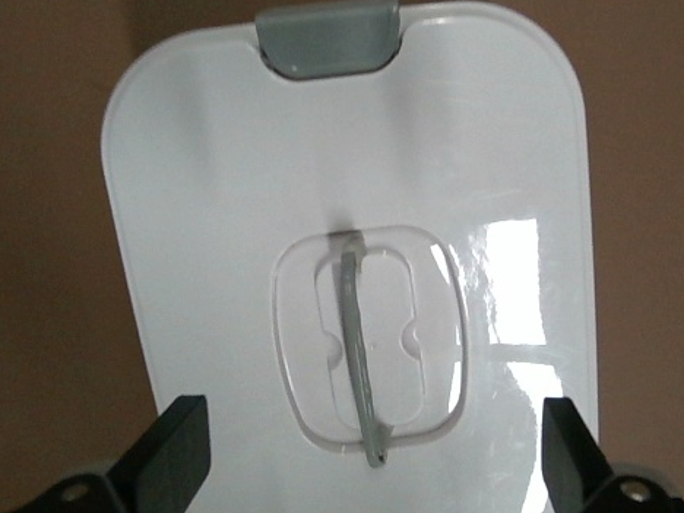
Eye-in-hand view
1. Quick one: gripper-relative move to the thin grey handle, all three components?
Left by 0.9 in / up by 1.0 in / forward by 4.7 in
